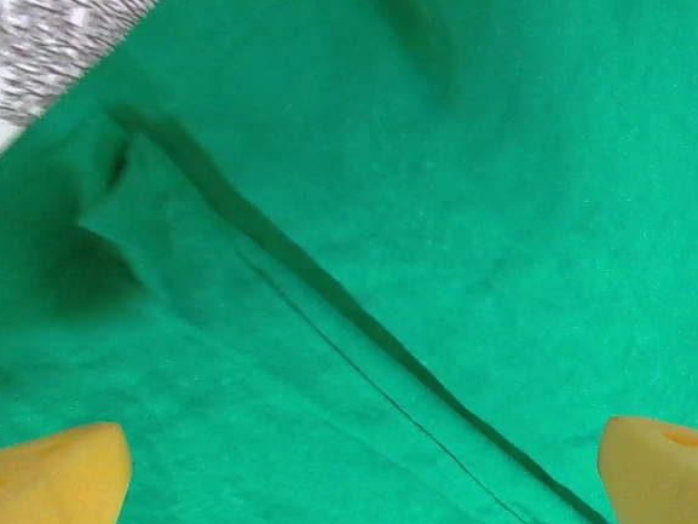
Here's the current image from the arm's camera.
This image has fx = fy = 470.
Checking: how far is the green t-shirt at (446, 220) from my camera right now? Report lengths in metres. Number only.
0.168
Point (63, 156) — depth? Report lengths in metres. Number only.
0.113
Camera-to-point (405, 81) range? Report lengths in metres. Number only.
0.152
